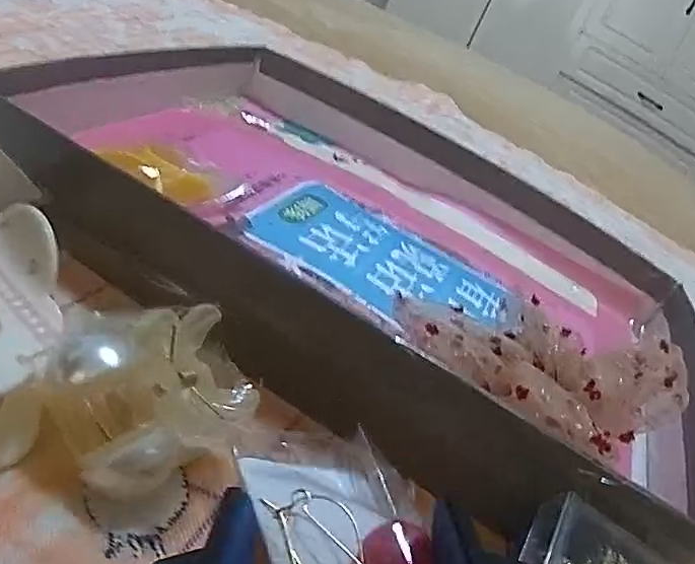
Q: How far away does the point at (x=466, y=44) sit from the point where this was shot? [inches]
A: Somewhere near 99.9in.
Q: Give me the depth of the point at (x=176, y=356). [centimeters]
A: Approximately 13.1cm.
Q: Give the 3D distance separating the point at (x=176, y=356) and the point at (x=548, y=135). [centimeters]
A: Approximately 79.4cm.
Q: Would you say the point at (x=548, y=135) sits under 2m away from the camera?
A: yes
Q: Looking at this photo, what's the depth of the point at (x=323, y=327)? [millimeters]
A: 165mm from the camera.
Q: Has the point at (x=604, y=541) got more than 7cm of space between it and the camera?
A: yes
